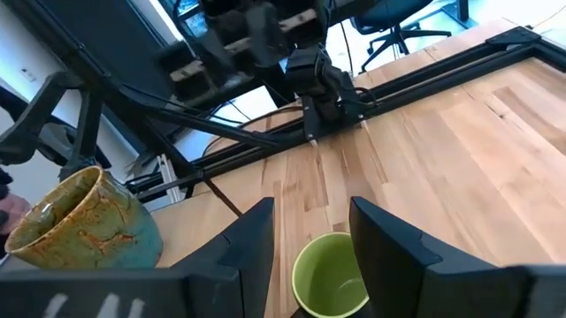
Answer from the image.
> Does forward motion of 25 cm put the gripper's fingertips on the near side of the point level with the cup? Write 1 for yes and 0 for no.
0
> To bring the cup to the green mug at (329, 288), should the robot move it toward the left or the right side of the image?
right
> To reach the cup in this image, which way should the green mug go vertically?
up
